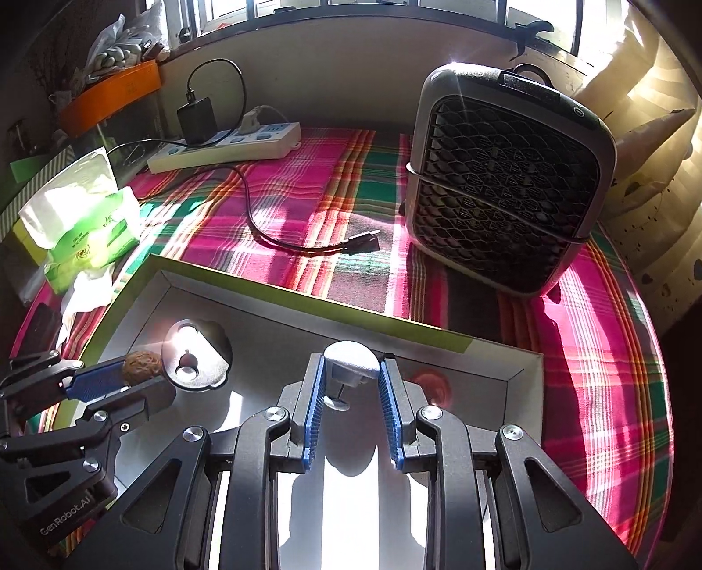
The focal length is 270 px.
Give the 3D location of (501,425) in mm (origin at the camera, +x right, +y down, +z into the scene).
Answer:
(79, 68, 112)

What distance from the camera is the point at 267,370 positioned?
0.449ft

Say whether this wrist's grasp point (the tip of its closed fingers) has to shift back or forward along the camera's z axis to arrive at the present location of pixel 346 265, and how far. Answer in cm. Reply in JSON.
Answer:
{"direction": "forward", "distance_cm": 5.2}

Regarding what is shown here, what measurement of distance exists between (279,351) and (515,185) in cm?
15.2

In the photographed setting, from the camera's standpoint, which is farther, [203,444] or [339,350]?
[339,350]

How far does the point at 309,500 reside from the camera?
97mm

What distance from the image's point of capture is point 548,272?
0.125 metres

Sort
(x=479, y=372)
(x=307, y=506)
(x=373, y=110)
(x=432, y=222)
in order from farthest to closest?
1. (x=373, y=110)
2. (x=432, y=222)
3. (x=479, y=372)
4. (x=307, y=506)

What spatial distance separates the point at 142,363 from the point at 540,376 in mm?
192

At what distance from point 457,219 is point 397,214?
87 millimetres

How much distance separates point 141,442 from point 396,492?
0.144m

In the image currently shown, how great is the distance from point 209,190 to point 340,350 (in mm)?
252

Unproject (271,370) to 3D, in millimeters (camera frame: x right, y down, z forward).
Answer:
(-42, 41, 137)

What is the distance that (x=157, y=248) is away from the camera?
7.97 inches

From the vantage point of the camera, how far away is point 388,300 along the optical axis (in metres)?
0.164

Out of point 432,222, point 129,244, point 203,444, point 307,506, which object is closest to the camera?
point 203,444

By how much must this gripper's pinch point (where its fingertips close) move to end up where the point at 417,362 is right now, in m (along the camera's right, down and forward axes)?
(0.035, 0.000, 0.008)

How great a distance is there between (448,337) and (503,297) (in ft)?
0.261

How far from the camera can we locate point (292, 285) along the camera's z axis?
6.77 inches

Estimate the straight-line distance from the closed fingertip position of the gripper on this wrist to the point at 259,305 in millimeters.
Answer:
61

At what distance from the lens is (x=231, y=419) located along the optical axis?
0.394ft

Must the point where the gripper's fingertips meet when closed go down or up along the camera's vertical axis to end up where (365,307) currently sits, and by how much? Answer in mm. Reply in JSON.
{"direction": "up", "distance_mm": 29}

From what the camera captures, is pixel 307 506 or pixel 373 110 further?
pixel 373 110

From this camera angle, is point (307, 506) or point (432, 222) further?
point (432, 222)

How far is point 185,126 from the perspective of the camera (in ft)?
0.918

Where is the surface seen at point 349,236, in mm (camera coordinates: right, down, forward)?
(0, -44, 199)

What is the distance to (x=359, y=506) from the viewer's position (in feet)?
0.313
